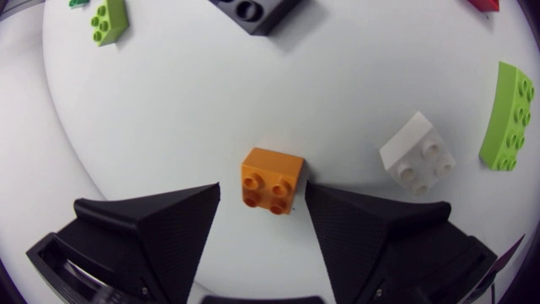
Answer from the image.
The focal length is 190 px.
- How much distance separates the camera from the white brick at column 418, row 155 in centimetres?
- 6.4 centimeters
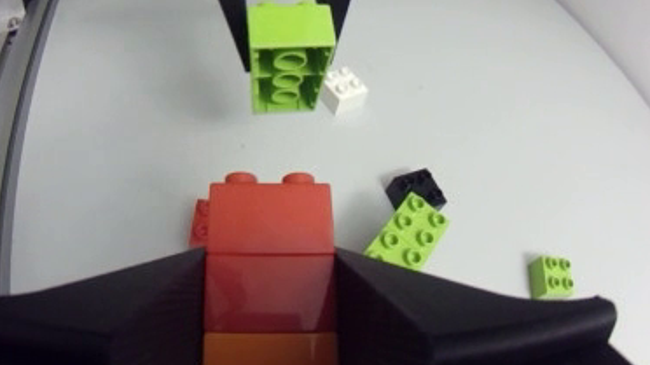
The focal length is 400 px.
- How much distance separates the camera from the white brick at column 343, row 91 in centimetres?
- 31.4 centimeters
